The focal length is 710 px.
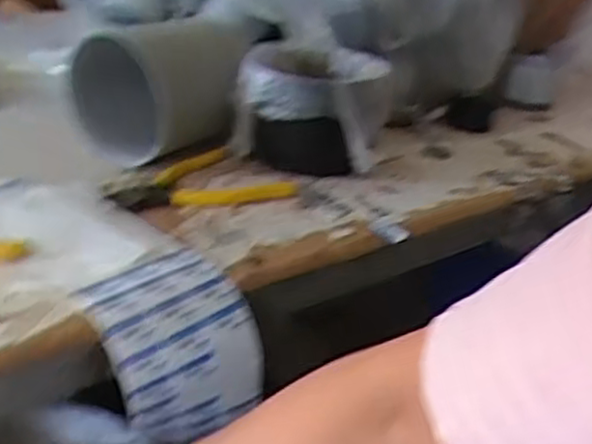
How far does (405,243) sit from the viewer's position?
66.1 cm

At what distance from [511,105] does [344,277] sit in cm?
52.3

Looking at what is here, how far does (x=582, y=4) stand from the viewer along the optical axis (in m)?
1.21

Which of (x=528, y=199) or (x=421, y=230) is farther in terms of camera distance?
(x=528, y=199)

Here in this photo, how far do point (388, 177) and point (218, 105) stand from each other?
0.20 m

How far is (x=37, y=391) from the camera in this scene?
0.48m

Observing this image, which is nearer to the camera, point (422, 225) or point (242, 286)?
point (242, 286)

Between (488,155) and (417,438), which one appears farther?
(488,155)

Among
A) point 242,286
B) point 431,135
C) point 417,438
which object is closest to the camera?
point 417,438

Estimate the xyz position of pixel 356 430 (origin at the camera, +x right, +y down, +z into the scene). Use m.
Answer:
(0.034, 0.118, 0.403)

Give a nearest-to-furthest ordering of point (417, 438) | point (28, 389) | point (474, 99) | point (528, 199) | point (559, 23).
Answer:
1. point (417, 438)
2. point (28, 389)
3. point (528, 199)
4. point (474, 99)
5. point (559, 23)

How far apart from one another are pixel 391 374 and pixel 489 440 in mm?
93

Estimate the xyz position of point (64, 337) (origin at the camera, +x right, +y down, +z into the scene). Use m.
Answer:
(-0.155, 0.077, 0.484)

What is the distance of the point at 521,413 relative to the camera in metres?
0.29

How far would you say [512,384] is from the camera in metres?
0.30

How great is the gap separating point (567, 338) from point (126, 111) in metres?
0.61

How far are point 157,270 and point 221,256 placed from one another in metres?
0.07

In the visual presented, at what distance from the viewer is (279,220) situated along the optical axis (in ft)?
2.18

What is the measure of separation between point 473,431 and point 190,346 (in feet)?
0.86

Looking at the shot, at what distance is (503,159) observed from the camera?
85.1 centimetres

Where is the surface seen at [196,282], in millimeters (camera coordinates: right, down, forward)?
(-76, 46, 548)

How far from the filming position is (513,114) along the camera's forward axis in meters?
1.00

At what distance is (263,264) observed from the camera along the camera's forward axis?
23.24 inches
